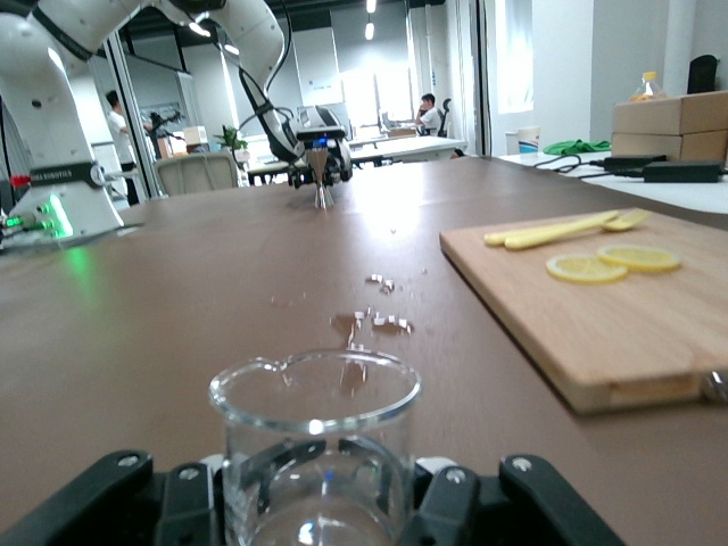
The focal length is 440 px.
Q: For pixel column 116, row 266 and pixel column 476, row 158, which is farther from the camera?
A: Pixel column 476, row 158.
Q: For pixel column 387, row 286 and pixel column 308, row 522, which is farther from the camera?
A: Pixel column 387, row 286.
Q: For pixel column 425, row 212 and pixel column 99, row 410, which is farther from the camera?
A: Pixel column 425, row 212.
